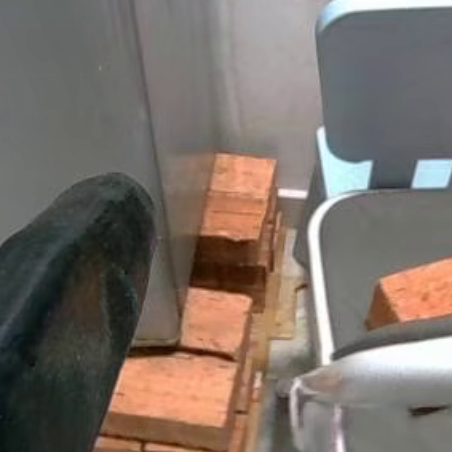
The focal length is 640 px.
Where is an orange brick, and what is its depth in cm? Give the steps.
Pixel: (170, 400)
Edge pixels: (165, 443), (177, 353)
Apparent size = sqrt((177 - 165)**2 + (443 - 353)**2) = 91 px
True size ~ 10.1 cm
Depth = focal length * true size / apparent size = 640 * 10.1 / 91 = 71.0 cm
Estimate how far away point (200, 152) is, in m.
0.86
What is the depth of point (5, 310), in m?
0.06
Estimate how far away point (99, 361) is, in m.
0.08
